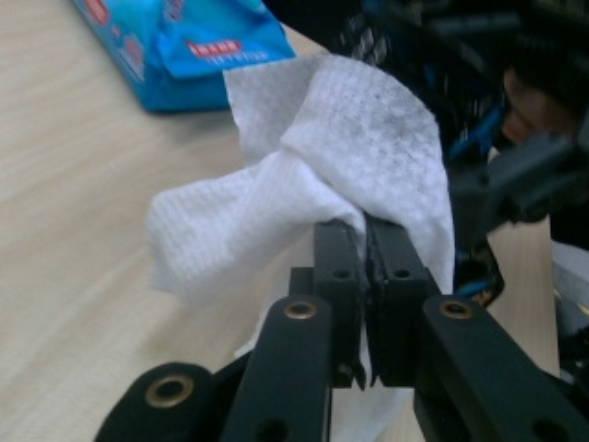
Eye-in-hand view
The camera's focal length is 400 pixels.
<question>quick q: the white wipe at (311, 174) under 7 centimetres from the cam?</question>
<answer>No.</answer>
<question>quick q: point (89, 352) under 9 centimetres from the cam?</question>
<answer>No.</answer>
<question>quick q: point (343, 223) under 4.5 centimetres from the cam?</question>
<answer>No.</answer>
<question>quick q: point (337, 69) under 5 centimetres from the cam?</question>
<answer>No.</answer>
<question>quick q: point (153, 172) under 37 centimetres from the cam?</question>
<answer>Yes.</answer>
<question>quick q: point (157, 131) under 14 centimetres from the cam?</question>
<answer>No.</answer>
